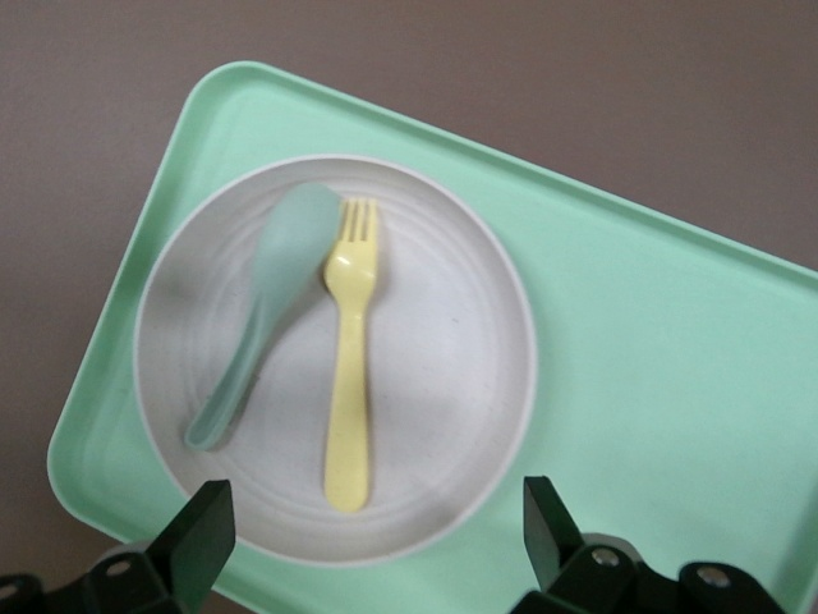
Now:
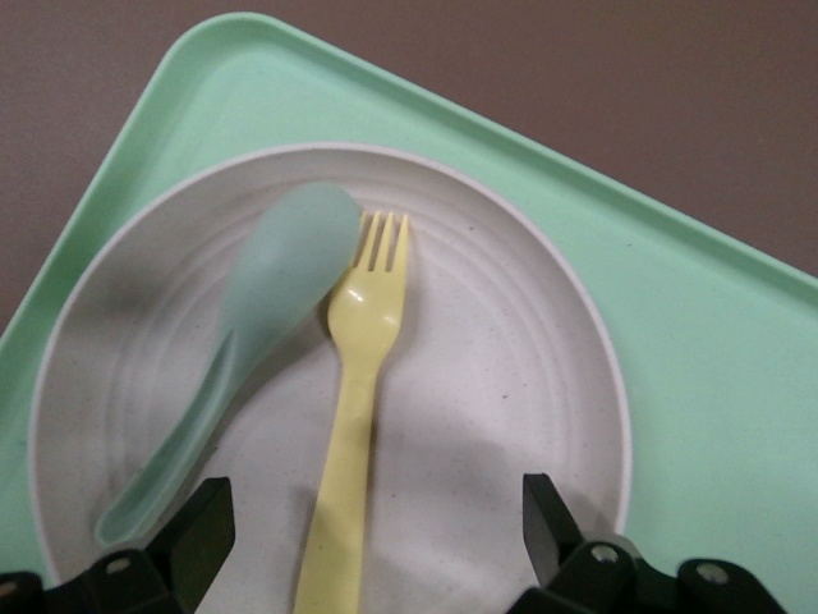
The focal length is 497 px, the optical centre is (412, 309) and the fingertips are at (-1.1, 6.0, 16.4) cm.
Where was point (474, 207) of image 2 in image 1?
[420, 190]
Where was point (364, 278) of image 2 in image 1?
[348, 247]
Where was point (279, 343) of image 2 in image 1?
[293, 299]
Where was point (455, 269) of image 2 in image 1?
[412, 234]
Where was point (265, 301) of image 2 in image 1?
[280, 270]
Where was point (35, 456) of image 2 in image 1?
[140, 390]
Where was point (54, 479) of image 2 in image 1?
[153, 405]
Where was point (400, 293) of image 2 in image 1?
[374, 255]
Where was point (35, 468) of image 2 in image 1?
[141, 398]
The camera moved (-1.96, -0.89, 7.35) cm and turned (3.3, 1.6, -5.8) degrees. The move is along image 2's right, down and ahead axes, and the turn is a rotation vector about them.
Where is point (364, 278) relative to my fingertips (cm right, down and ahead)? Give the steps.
Same point in image 1: (348, 247)
Lens distortion: small
Corrected for the turn = (348, 247) rotated by (-3.3, -1.6, 5.8) degrees = (339, 269)
Shift in x = 339 - 364 = -25 px
Pixels from centre = 339 - 412 = -73 px
Depth = (focal length · move right - pixels from centre · move ahead) / shift = (497 · (-1.96) - (-73) · 7.35) / (-25) = (-974.12 - (-536.55)) / (-25) = -437.57 / (-25) = 17.5 cm
Right of the camera = (x - centre x) · depth / focal length = (364 - 412) · 17.5 / 497 = -1.7 cm
Down from the camera = (y - centre y) · depth / focal length = (278 - 309) · 17.5 / 497 = -1.1 cm
Offset = (right, down, depth) - fingertips = (-1.7, -1.1, 17.5) - (-1.1, 6.0, 16.4) = (-0.6, -7.1, 1.1) cm
Would the fingertips close on that exact spot? no
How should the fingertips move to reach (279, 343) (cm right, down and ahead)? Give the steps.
Same point in image 1: (293, 299)
Lens distortion: small
Corrected for the turn = (293, 299) rotated by (-3.3, -1.6, 5.8) degrees = (278, 315)
Shift in y = 315 - 343 = -28 px
Pixels from centre = 315 - 309 = 6 px
Depth = (focal length · move down - pixels from centre · move ahead) / shift = (497 · (-0.89) - 6 · 7.35) / (-28) = (-442.33 - 44.1) / (-28) = -486.43 / (-28) = 17.4 cm
Right of the camera = (x - centre x) · depth / focal length = (279 - 412) · 17.4 / 497 = -4.7 cm
Down from the camera = (y - centre y) · depth / focal length = (343 - 309) · 17.4 / 497 = 1.2 cm
Offset = (right, down, depth) - fingertips = (-4.7, 1.2, 17.4) - (-1.1, 6.0, 16.4) = (-3.6, -4.8, 1.0) cm
Would the fingertips close on that exact spot? no
